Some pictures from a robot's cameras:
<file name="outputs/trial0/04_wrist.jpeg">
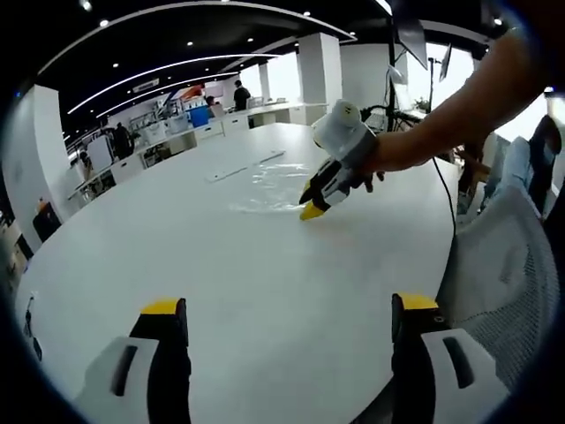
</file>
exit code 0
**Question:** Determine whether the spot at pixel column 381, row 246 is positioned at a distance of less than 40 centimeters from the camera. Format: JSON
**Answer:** {"value": true}

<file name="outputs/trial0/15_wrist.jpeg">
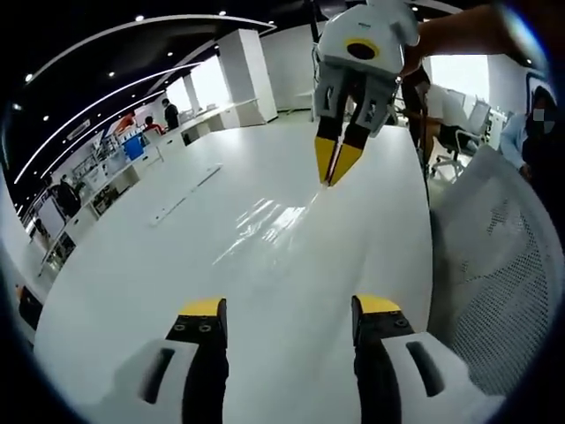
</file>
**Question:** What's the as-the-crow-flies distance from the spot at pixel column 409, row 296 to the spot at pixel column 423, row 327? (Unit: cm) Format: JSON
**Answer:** {"value_cm": 4.7}

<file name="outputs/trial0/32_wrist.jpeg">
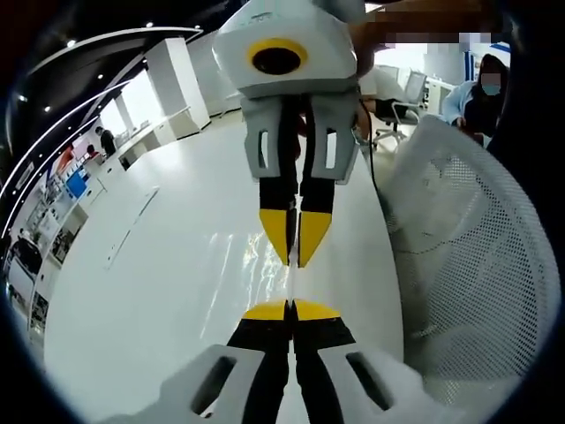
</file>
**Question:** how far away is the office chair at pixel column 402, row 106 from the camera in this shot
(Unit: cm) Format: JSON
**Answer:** {"value_cm": 143.1}

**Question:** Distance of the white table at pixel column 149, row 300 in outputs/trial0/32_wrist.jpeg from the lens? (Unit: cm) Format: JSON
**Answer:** {"value_cm": 22.5}

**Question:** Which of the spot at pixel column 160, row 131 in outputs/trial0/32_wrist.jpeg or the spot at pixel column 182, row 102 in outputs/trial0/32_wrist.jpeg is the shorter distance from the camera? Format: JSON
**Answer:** {"value": "spot at pixel column 160, row 131 in outputs/trial0/32_wrist.jpeg"}

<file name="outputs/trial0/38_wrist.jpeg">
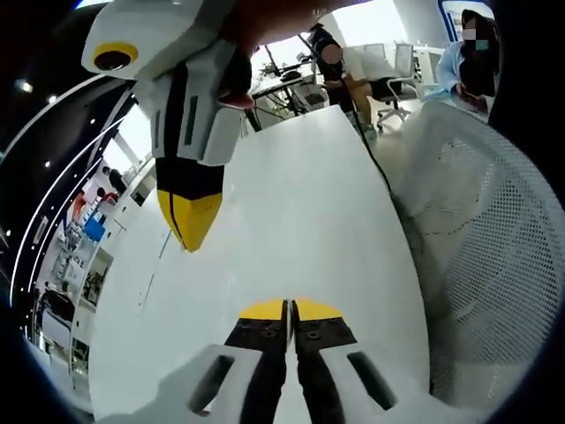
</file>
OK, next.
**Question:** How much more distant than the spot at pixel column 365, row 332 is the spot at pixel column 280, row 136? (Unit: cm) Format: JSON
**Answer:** {"value_cm": 45.4}

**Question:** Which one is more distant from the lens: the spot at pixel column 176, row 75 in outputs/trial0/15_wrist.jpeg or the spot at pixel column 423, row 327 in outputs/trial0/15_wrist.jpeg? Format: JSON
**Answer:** {"value": "spot at pixel column 176, row 75 in outputs/trial0/15_wrist.jpeg"}

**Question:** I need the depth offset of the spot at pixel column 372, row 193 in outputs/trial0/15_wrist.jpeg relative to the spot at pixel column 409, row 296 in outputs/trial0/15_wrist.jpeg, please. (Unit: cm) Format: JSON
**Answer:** {"value_cm": 16.5}

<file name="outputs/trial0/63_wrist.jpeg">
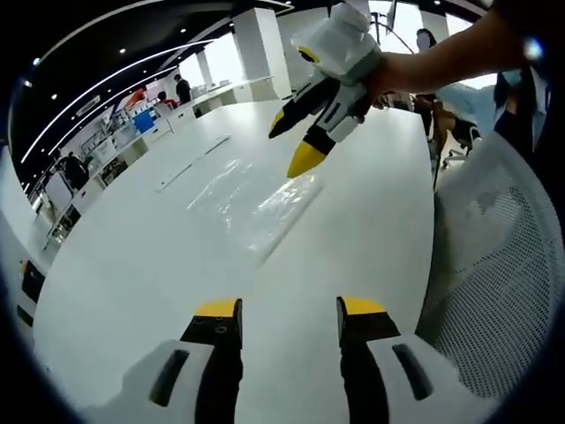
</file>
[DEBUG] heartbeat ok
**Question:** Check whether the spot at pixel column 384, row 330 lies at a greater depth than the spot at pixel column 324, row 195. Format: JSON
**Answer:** {"value": false}

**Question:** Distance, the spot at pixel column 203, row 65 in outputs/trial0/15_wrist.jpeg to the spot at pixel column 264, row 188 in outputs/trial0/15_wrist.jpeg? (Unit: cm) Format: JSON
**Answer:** {"value_cm": 605.4}

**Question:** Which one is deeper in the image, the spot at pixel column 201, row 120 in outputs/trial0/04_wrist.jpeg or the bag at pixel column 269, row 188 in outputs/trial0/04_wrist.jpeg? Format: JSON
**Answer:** {"value": "spot at pixel column 201, row 120 in outputs/trial0/04_wrist.jpeg"}

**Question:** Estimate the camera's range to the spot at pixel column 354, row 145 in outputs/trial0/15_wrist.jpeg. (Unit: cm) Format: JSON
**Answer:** {"value_cm": 17.9}

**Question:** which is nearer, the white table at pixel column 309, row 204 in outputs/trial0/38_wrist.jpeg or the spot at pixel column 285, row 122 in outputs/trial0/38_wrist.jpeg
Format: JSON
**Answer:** {"value": "white table at pixel column 309, row 204 in outputs/trial0/38_wrist.jpeg"}

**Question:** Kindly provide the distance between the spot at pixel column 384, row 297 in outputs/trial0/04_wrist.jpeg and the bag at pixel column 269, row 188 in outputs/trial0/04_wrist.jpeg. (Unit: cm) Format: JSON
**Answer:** {"value_cm": 35.8}

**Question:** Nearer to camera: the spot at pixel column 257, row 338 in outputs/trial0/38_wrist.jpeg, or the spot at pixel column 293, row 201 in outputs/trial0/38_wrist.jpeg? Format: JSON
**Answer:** {"value": "spot at pixel column 257, row 338 in outputs/trial0/38_wrist.jpeg"}

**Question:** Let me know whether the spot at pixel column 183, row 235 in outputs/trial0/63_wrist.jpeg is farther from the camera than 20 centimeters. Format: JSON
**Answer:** {"value": true}

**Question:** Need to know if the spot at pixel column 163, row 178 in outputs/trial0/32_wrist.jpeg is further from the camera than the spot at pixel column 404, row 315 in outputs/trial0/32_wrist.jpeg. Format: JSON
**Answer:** {"value": true}

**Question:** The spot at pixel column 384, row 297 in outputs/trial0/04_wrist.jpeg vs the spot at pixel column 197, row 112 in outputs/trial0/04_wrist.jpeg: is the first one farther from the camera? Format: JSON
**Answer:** {"value": false}

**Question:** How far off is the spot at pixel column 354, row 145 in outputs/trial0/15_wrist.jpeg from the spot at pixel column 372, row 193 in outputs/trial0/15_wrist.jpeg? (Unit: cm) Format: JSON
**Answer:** {"value_cm": 19.6}

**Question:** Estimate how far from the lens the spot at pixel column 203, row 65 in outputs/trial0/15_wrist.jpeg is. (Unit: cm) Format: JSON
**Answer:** {"value_cm": 381.5}

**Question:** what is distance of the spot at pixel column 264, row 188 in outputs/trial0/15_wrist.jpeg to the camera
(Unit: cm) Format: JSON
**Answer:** {"value_cm": 43.7}

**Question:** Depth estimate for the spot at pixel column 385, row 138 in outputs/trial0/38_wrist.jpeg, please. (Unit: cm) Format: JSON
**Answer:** {"value_cm": 172.1}

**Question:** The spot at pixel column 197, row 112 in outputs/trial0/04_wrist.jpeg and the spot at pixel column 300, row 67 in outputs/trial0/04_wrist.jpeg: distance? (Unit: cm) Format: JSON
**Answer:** {"value_cm": 341.0}

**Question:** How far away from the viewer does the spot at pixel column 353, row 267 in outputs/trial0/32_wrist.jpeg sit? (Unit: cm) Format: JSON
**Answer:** {"value_cm": 22.2}

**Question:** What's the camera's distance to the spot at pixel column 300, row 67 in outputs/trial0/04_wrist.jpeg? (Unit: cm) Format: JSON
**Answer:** {"value_cm": 381.1}

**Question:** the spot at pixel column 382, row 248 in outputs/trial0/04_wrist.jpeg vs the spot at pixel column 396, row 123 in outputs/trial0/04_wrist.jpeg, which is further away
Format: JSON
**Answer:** {"value": "spot at pixel column 396, row 123 in outputs/trial0/04_wrist.jpeg"}

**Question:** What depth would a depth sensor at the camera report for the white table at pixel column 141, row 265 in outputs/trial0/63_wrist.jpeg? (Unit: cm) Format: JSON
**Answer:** {"value_cm": 25.5}

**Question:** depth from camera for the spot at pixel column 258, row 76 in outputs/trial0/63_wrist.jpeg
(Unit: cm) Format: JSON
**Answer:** {"value_cm": 358.3}

